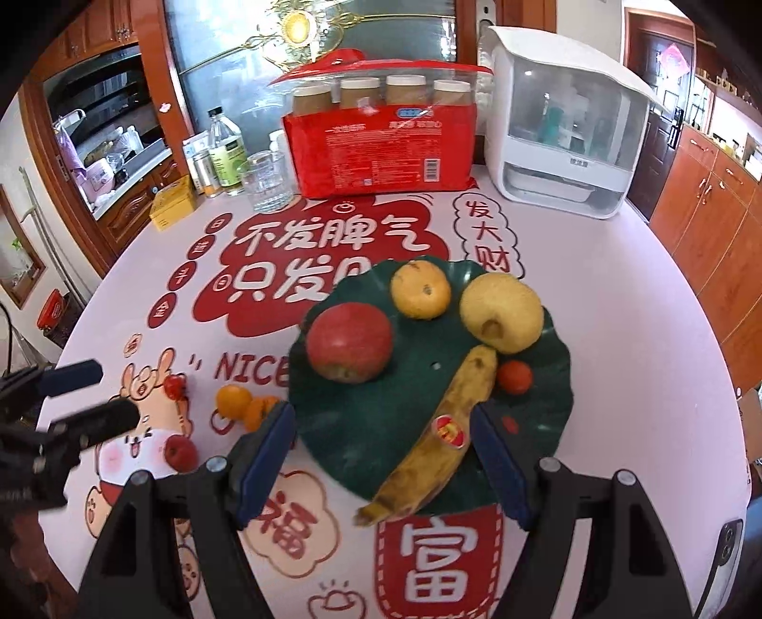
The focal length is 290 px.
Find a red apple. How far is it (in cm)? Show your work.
Pixel: (350, 340)
Edges: (305, 340), (393, 345)
Span in the image = √((393 - 305)² + (345 - 340)²) = 88 px
Actual span ≈ 6.6 cm
Distance = focal length × actual span / span in the image = 290 × 6.6 / 88 = 21.8 cm
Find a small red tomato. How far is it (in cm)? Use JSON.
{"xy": [515, 376], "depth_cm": 20.9}
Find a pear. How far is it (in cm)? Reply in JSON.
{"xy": [503, 311], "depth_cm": 20.7}
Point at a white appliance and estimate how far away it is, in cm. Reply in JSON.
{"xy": [567, 142], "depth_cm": 29.8}
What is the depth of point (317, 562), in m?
0.160
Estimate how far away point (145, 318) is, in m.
0.319
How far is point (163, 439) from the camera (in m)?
0.217
